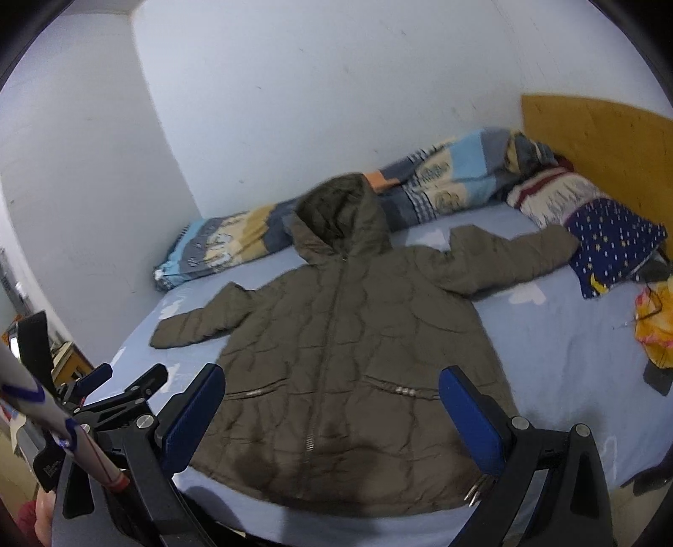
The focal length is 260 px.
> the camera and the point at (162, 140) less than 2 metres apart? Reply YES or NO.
YES.
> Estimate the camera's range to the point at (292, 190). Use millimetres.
1315 millimetres.
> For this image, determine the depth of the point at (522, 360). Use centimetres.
31.2 centimetres.
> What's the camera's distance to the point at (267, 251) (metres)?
0.941 metres.
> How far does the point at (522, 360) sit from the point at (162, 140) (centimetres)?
180.2 centimetres.
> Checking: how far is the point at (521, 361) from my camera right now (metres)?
0.311 metres.
